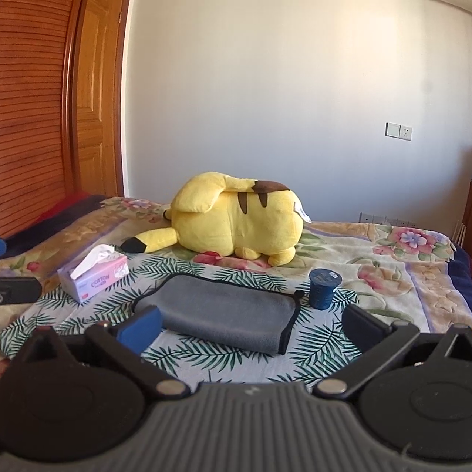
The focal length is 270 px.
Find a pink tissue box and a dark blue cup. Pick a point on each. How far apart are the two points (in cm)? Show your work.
Pink tissue box: pixel (106, 273), depth ≈ 54.1 cm
Dark blue cup: pixel (324, 281), depth ≈ 52.9 cm
Gap across the image ≈ 46.5 cm
Depth gap = 54.1 - 52.9 = 1.2 cm
Total distance = √(gap across the image² + depth gap²) = √(46.5² + 1.2²) = 46.5 cm
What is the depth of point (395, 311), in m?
0.563
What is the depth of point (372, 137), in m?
1.452
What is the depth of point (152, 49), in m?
1.504
